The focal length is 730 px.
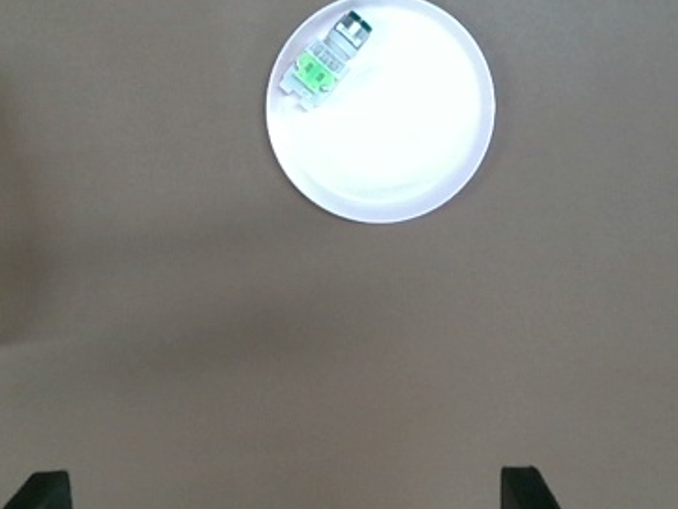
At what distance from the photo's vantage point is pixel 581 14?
57.9 centimetres

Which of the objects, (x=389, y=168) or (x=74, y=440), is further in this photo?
(x=74, y=440)

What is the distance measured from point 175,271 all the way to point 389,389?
214mm

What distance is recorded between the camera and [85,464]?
0.670 metres

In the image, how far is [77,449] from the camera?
66.7cm

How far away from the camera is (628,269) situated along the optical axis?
0.621m

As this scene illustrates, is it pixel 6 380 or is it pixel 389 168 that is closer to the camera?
pixel 389 168

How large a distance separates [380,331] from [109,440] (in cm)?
26.5

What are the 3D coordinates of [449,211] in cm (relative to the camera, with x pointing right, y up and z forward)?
(9.3, 3.7, 61.5)

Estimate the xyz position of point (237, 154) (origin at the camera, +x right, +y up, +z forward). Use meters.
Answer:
(-0.086, 0.084, 0.610)

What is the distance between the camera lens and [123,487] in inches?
26.51

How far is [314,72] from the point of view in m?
0.565

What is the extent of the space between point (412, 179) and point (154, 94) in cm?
22.7

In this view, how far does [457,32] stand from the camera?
576mm

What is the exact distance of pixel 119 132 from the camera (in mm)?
609

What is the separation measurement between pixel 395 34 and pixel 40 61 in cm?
29.7

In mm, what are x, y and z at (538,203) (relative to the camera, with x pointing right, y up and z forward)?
(167, 43, 612)

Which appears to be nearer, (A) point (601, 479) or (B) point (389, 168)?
(B) point (389, 168)

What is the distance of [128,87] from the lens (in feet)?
1.971

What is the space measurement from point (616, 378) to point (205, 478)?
37.8 centimetres

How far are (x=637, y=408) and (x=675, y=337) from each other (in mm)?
71
